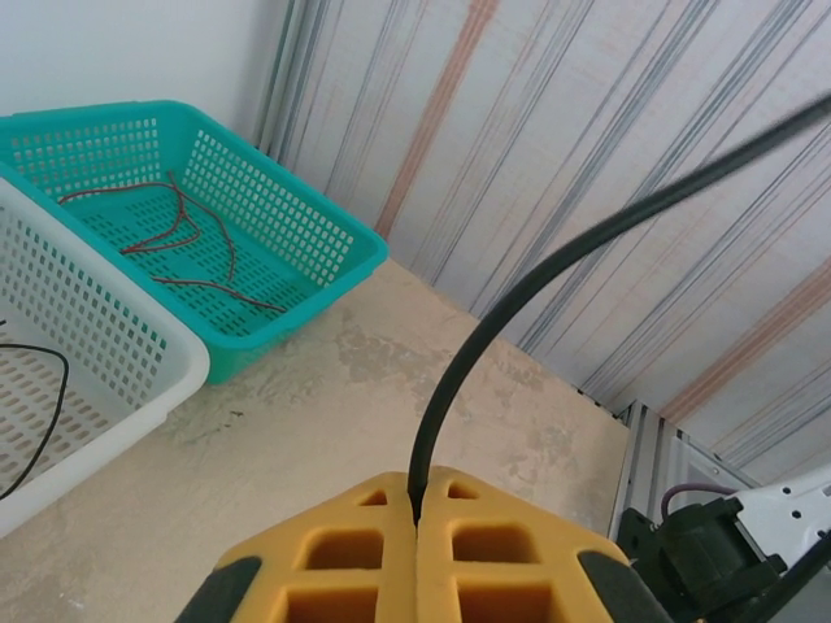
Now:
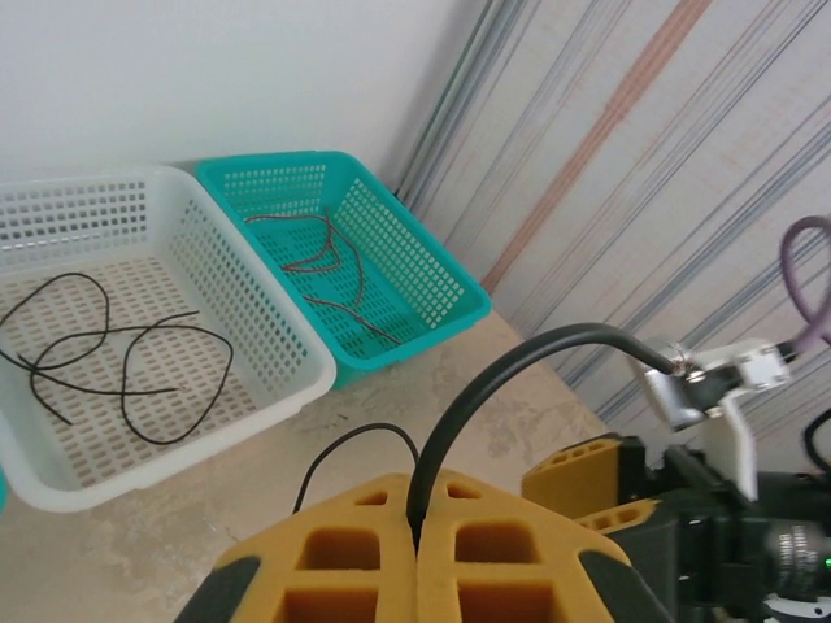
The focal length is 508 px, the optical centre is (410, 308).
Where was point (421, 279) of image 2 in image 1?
[302, 236]
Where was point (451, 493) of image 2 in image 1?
on the gripper
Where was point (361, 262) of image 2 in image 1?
[227, 230]
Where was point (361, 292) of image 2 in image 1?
[233, 264]
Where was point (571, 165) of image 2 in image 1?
[445, 81]
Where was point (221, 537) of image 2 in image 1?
[91, 614]
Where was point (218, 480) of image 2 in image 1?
[76, 537]
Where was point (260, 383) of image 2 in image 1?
[116, 397]
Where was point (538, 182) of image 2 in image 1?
[412, 107]
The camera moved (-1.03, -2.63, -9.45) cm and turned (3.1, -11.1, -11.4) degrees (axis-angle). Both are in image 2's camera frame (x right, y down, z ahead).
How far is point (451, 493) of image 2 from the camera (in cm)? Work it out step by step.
Same point in image 1: it moves with the camera, so can't triangulate
Depth by eye ~ 8.2 cm
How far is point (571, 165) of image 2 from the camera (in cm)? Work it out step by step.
Same point in image 1: (445, 81)
Lens distortion: small
Corrected for the turn = (445, 81) rotated by (-3.1, 11.1, 11.4) degrees = (587, 126)
Parallax in y = 126 - 165 = -39 px
Pixels from centre = 126 - 308 = -182 px
Depth = (focal length * move down - pixels from centre * move ahead) / parallax = (508 * (-2.63) - (-182) * (-9.45)) / (-39) = (-1336.04 - 1719.9) / (-39) = -3055.94 / (-39) = 78.4 cm
